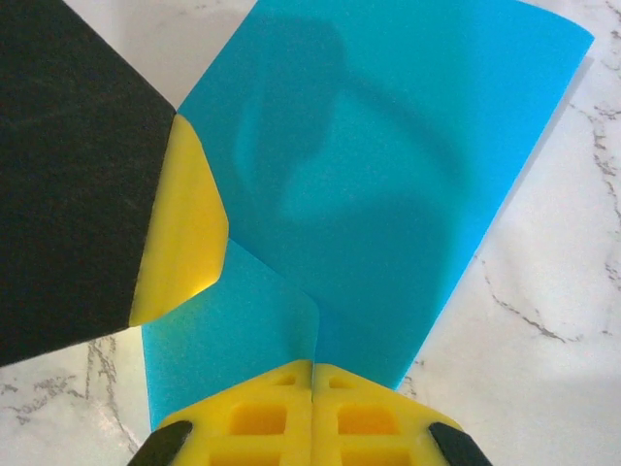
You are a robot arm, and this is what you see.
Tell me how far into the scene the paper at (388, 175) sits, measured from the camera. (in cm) 10.4
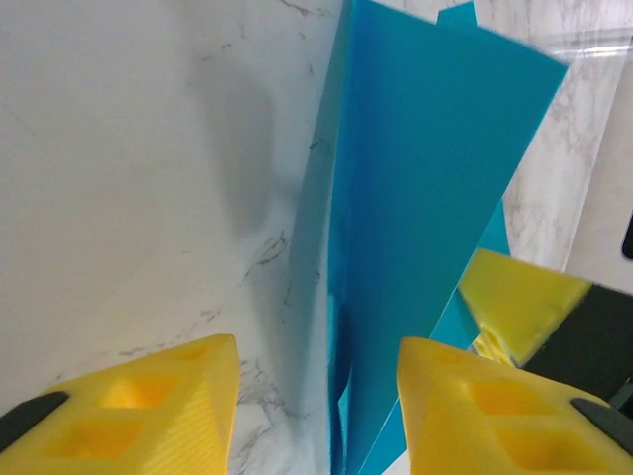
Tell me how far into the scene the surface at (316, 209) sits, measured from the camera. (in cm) 13.4
